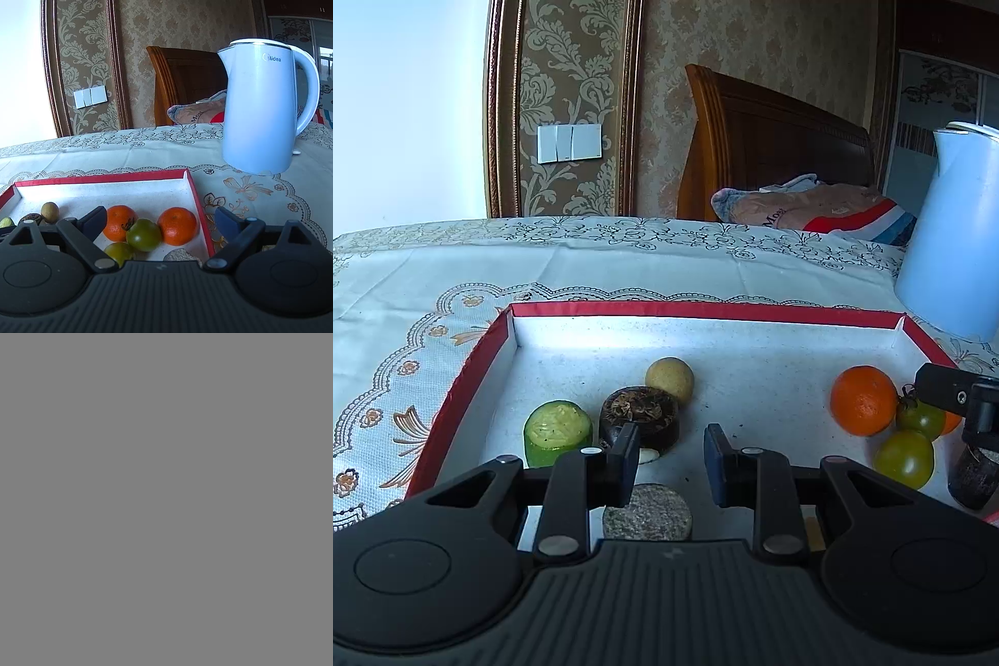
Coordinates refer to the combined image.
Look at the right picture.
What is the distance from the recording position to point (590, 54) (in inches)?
28.60

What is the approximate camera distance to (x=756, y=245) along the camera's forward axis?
48.9 centimetres

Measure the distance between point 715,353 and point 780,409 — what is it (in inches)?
2.55

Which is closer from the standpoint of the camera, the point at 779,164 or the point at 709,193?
the point at 709,193

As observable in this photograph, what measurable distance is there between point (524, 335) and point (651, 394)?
11.1cm

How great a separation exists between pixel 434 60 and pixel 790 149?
1304 millimetres

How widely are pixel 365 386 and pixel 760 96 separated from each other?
1.442m

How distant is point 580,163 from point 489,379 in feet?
2.600

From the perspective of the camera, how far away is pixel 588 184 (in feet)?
2.969

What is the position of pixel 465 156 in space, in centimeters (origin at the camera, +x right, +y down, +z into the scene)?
(-42.5, -37.6, 67.2)

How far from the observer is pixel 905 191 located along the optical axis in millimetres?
2884

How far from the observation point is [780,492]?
0.251 ft

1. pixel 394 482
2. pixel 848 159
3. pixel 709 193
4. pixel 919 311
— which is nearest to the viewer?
pixel 394 482

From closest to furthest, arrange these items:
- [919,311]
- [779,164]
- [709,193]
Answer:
[919,311] → [709,193] → [779,164]

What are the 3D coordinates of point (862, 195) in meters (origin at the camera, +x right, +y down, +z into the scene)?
(0.909, -0.640, 1.533)

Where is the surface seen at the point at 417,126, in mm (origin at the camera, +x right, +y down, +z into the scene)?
(-512, -428, 583)

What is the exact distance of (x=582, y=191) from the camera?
90.0 cm

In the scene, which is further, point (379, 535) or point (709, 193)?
point (709, 193)

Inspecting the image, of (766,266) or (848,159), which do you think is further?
(848,159)

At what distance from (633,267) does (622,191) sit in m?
0.677

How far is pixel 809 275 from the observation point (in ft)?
1.369

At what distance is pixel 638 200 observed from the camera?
1.096 metres

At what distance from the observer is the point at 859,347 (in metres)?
0.283
